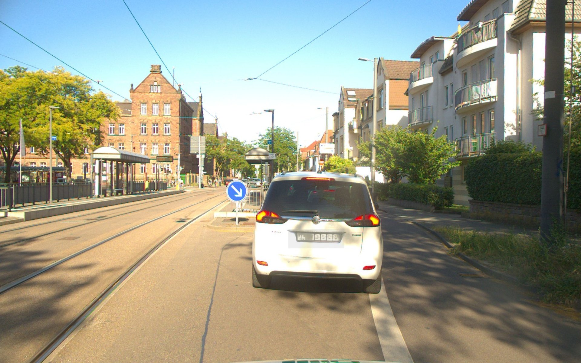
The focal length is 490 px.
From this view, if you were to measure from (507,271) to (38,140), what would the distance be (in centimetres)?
5120

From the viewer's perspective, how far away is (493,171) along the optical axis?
673 inches

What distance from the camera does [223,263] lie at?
356 inches

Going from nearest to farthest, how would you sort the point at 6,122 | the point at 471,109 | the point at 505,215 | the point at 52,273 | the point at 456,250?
1. the point at 52,273
2. the point at 456,250
3. the point at 505,215
4. the point at 471,109
5. the point at 6,122

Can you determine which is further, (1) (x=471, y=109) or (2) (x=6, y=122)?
(2) (x=6, y=122)

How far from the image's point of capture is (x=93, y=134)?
58.3 m

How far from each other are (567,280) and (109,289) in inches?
246

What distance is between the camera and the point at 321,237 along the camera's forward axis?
6311 millimetres

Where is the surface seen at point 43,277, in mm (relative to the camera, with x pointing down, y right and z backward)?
(1482, -3945, -7646)

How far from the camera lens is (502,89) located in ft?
82.8

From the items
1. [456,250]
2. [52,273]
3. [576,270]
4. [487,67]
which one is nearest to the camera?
[576,270]

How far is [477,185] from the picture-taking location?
18.5 meters

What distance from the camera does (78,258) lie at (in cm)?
964

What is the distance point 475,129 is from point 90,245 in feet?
77.9

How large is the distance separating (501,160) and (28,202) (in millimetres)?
19739

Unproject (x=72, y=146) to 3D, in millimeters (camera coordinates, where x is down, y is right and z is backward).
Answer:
(-3184, -23552, -51589)

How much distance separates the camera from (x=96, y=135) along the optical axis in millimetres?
59393

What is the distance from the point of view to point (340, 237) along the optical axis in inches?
243

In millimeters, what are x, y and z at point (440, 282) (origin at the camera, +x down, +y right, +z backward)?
(1561, 2276, -7656)

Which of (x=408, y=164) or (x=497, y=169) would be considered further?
(x=408, y=164)

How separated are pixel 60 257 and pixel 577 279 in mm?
8811

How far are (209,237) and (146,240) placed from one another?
158cm

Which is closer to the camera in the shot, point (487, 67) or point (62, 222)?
point (62, 222)
